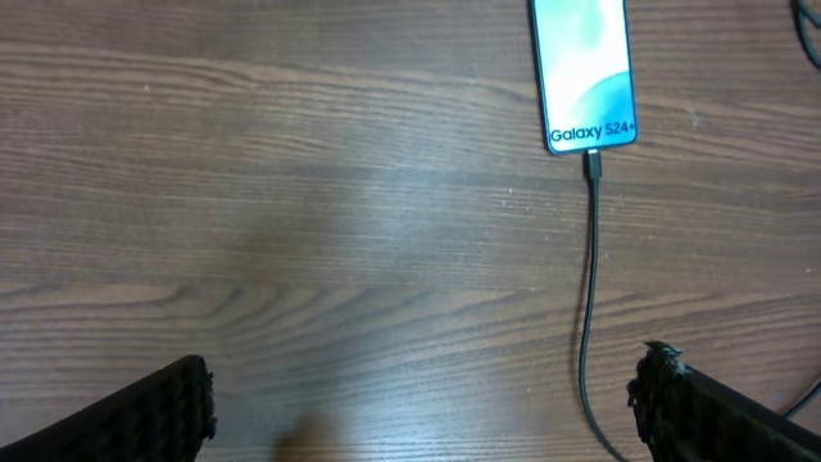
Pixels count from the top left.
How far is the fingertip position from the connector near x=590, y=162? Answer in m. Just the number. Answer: 0.287
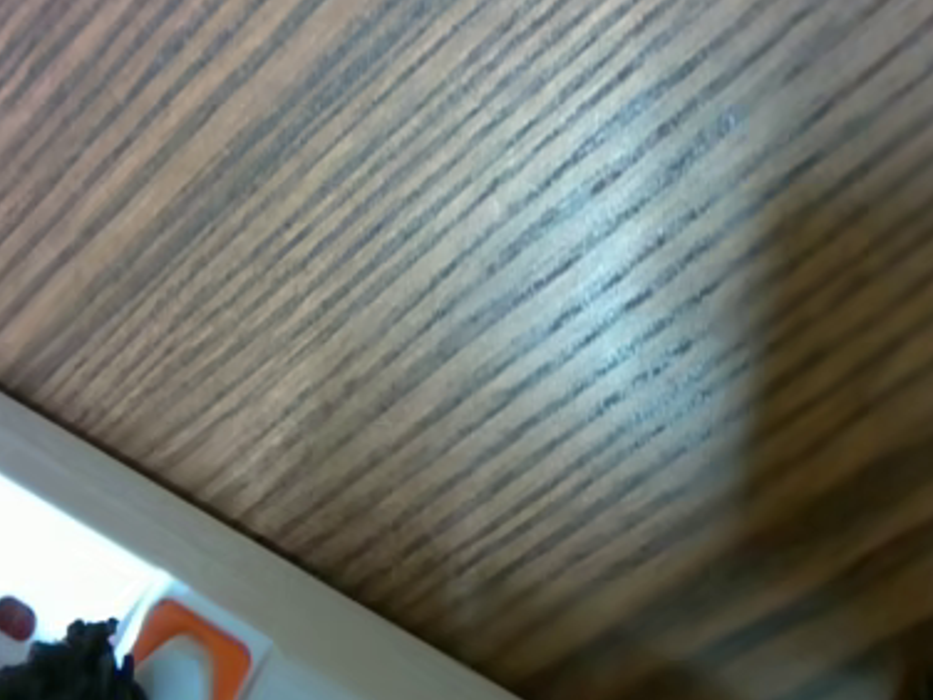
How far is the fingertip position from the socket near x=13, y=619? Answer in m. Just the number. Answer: 0.071
